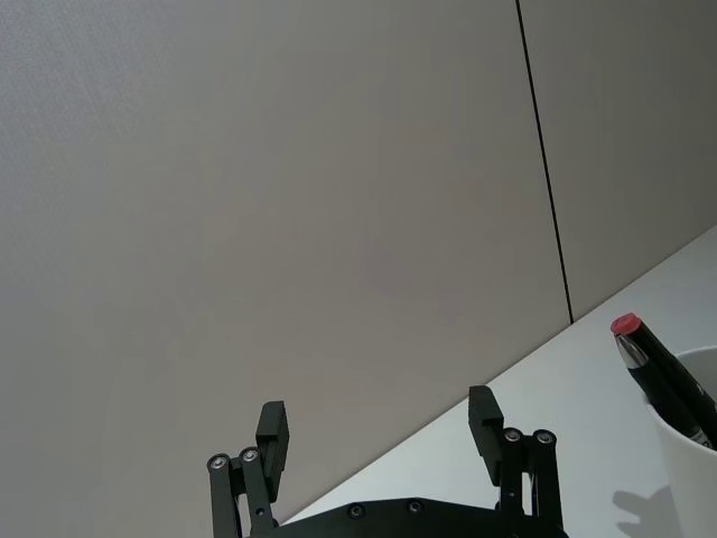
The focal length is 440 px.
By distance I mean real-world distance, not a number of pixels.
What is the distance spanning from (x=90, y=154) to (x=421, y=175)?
0.245 m

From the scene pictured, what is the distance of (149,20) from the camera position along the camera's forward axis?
26.8cm

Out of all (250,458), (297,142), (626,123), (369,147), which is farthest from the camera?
(626,123)

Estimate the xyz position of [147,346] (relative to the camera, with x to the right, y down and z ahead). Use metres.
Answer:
(-0.140, 0.056, 0.289)

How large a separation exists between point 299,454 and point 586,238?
0.384m

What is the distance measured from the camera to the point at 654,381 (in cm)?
20.4

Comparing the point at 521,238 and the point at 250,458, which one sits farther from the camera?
the point at 521,238

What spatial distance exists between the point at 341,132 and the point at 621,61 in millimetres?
362

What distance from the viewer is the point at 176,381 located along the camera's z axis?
300mm

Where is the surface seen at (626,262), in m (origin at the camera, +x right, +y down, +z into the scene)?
(0.330, 0.000, 0.542)

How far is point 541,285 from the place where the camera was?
1.543 ft

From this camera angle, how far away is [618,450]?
33.6cm

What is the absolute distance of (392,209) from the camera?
0.369 metres

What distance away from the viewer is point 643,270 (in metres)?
0.563

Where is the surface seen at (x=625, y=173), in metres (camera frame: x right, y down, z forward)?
(0.314, -0.106, 0.518)

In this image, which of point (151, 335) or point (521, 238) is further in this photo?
point (521, 238)

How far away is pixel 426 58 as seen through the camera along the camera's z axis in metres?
0.367

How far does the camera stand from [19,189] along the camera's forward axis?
0.813 ft

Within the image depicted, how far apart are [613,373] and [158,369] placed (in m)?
0.396

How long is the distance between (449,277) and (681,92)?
42.0cm

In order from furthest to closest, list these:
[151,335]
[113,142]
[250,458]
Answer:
[151,335], [113,142], [250,458]

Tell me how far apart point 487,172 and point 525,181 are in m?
0.053
